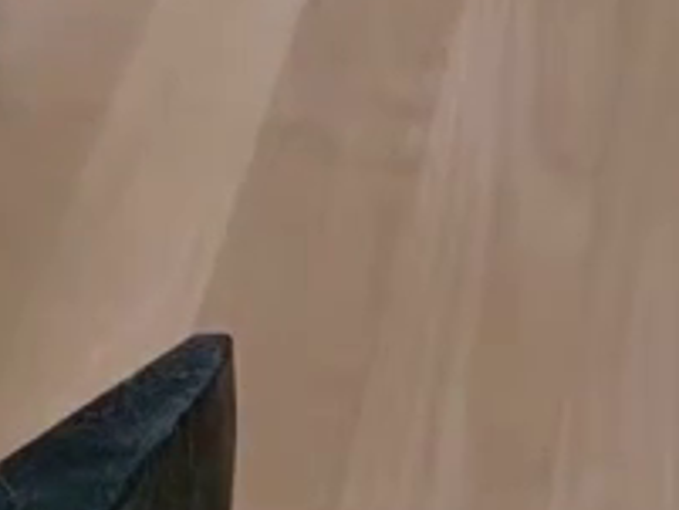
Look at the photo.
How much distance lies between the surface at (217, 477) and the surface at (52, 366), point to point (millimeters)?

189 mm

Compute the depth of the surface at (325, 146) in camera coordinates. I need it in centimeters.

30 cm

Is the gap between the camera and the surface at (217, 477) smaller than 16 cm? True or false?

true

